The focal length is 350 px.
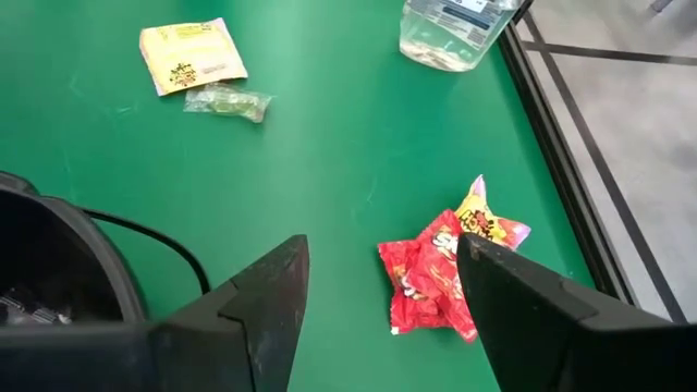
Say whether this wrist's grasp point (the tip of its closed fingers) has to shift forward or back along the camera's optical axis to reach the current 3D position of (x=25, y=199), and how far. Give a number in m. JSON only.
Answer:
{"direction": "forward", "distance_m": 0.022}

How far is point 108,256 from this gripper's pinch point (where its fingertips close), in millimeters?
95

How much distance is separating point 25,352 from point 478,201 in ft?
0.983

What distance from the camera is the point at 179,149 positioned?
0.288 metres

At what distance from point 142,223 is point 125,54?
0.541 ft

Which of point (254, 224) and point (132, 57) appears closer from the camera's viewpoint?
point (254, 224)

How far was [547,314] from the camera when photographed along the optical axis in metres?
0.066

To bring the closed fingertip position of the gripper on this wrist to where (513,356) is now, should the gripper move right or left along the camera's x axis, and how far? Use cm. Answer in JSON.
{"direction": "right", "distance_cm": 2.6}

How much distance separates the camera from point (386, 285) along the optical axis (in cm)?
27.7

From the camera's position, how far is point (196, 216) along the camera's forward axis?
10.53 inches

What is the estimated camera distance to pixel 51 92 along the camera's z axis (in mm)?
284

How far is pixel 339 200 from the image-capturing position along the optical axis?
30.1cm

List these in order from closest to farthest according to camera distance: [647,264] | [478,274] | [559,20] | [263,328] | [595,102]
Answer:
1. [263,328]
2. [478,274]
3. [647,264]
4. [595,102]
5. [559,20]

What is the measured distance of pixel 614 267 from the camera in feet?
1.047

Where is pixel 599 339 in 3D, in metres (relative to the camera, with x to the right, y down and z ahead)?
(0.039, 0.022, 0.054)

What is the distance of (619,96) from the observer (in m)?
1.887

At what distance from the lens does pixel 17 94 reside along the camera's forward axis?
0.276m

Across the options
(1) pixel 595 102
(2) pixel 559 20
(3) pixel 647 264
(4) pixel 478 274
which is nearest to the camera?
(4) pixel 478 274

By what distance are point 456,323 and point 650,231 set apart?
1.748 meters

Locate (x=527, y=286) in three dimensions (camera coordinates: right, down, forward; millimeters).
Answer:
(36, 19, 71)

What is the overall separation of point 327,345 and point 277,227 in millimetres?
95

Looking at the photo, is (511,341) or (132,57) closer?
(511,341)

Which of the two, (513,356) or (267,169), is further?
(267,169)

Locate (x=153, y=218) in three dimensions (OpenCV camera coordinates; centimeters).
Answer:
(-14.3, 1.8, 25.9)

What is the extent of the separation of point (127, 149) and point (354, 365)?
9.36 inches

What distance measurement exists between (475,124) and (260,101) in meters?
0.222

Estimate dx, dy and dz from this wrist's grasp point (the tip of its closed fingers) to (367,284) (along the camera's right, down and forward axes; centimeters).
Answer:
(0.5, 5.2, 16.5)
